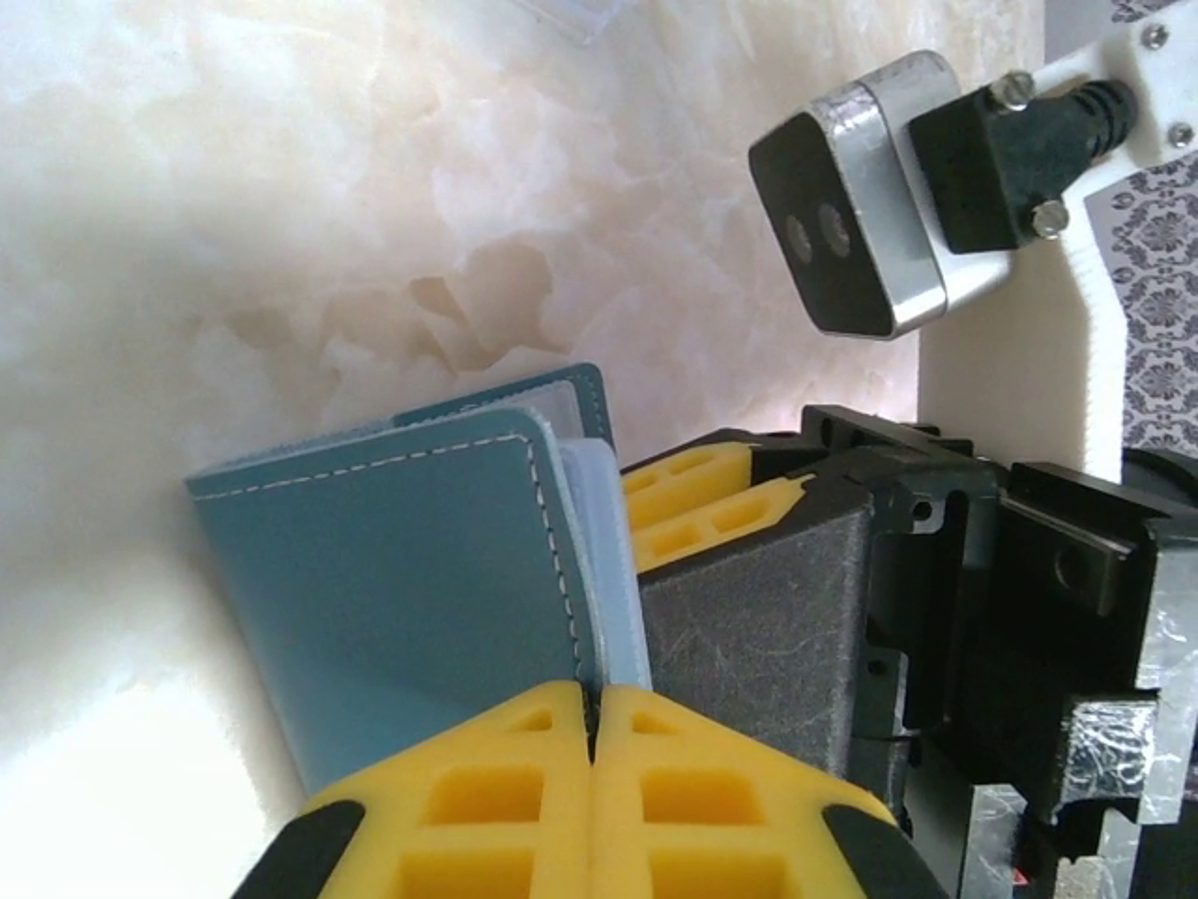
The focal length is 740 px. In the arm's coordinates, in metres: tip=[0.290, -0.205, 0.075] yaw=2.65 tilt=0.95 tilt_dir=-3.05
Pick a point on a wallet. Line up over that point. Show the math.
Wallet: at (392, 581)
Going straight down, the gripper lands at: (332, 645)
Error right in the picture ≈ -0.015 m (measured in the arm's xy plane; from this camera angle, the point appears right of the landing spot)
Error up in the picture ≈ 0.017 m
Picture right, in the arm's axes = (cos(yaw), sin(yaw)) = (cos(2.65), sin(2.65)) = (-0.882, 0.472)
Picture up, in the arm's axes = (-sin(yaw), cos(yaw)) = (-0.472, -0.882)
Move = error right × picture right + error up × picture up = -0.015 × (-0.882, 0.472) + 0.017 × (-0.472, -0.882) = (0.005, -0.022) m
Goal = tip + move = (0.290, -0.205) + (0.005, -0.022) = (0.295, -0.227) m
Length of the move = √(0.005² + (-0.022)²) = 0.023 m
Lined up already (within 0.02 m)? 0.023 ≥ 0.02, so no
